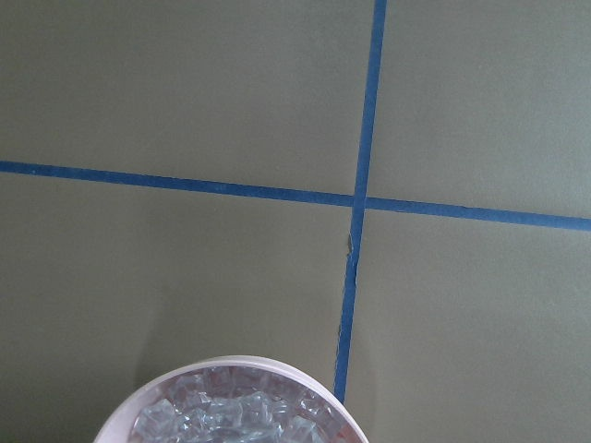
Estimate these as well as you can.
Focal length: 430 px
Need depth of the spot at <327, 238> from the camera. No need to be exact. Around 15 inches.
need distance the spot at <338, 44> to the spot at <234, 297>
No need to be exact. Around 9 inches.
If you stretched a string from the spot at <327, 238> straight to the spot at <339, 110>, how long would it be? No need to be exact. Around 4 inches.
